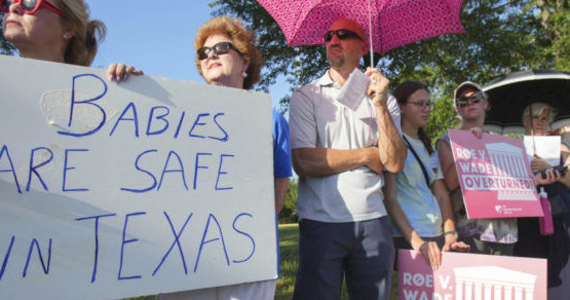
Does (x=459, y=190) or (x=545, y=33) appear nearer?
(x=459, y=190)

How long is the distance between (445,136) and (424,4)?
1049 mm

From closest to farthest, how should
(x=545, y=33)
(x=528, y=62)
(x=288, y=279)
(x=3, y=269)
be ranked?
(x=3, y=269) < (x=288, y=279) < (x=528, y=62) < (x=545, y=33)

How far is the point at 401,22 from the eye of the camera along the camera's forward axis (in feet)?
10.4

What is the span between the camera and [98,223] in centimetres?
174

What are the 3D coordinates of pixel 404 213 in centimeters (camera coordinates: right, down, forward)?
(76, 40, 298)

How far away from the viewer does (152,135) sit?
1868 mm

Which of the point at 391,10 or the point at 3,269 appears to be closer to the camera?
the point at 3,269

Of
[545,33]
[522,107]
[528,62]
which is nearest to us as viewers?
[522,107]

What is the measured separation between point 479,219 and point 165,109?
2503mm

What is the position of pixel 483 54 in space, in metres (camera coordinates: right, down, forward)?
(5.03, -2.41, 11.58)

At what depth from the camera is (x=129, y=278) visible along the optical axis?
1.76 metres

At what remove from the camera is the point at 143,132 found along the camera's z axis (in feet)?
6.07

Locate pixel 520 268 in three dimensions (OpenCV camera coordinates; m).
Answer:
(1.26, 0.63, 2.48)

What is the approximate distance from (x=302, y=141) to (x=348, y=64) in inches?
23.1

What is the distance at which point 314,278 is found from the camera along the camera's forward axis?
250cm

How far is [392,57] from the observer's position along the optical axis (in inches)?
435

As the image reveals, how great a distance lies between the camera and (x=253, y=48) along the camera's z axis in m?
2.43

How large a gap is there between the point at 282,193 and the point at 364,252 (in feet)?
1.96

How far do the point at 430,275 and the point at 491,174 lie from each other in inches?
41.3

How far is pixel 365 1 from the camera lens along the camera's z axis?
3012 mm

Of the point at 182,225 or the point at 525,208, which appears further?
the point at 525,208

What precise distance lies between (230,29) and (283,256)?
6776mm
